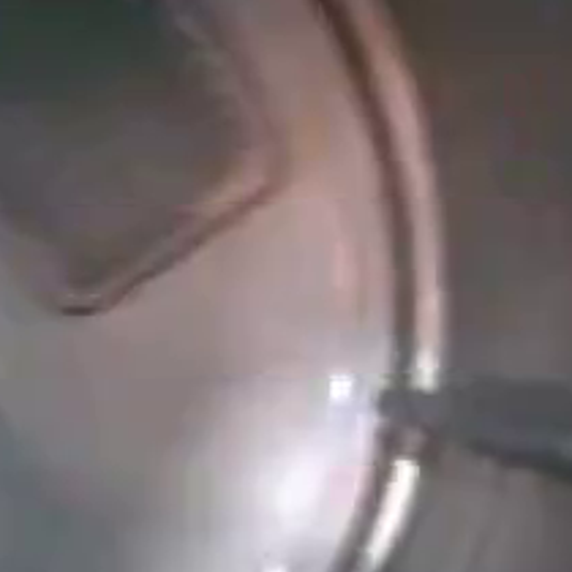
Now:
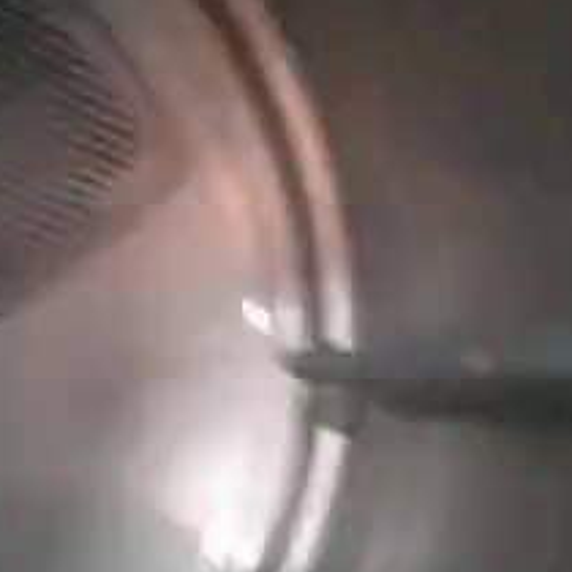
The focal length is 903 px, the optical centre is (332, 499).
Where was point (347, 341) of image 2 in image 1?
[434, 369]
